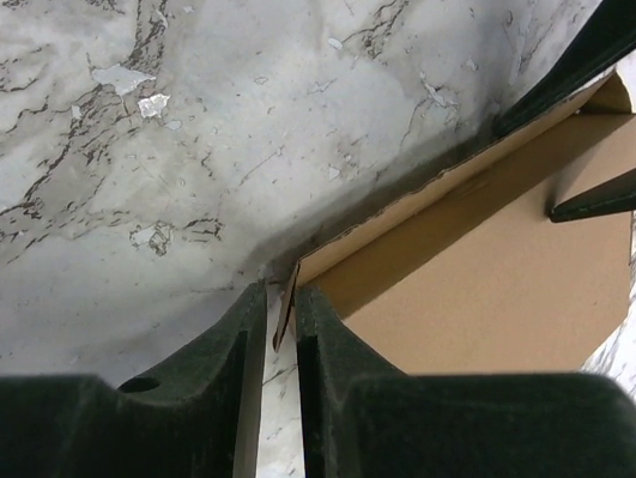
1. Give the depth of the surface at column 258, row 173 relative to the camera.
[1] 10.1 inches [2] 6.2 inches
[2]
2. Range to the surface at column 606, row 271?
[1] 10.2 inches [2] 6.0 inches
[1]
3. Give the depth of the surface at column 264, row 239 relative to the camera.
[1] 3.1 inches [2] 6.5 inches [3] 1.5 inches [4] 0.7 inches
[2]
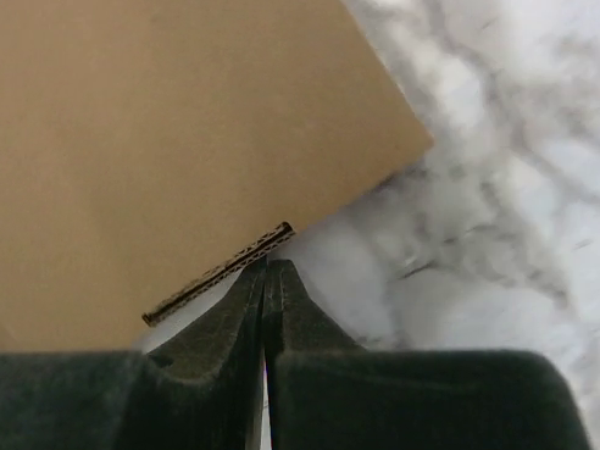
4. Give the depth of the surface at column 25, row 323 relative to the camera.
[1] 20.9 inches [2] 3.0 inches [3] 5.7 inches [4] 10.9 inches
[3]
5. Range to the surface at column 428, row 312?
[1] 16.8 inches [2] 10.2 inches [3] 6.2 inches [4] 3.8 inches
[3]
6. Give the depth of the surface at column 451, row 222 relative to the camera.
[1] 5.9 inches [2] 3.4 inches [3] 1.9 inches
[1]
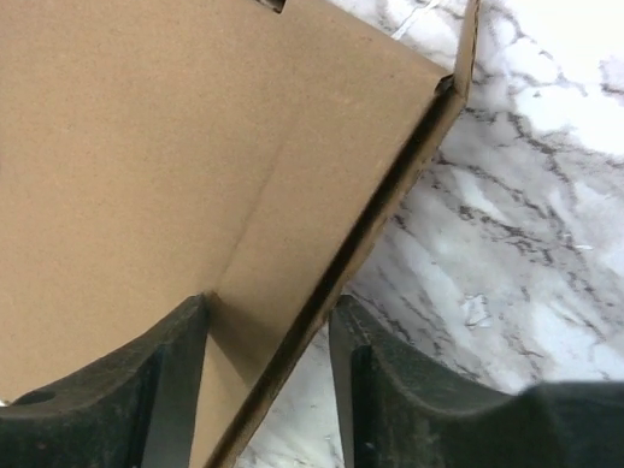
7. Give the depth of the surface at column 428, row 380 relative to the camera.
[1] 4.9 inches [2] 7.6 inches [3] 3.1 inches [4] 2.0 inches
[3]
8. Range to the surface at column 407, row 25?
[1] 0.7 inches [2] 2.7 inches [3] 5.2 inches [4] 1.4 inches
[3]
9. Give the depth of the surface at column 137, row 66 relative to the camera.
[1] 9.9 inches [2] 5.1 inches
[2]
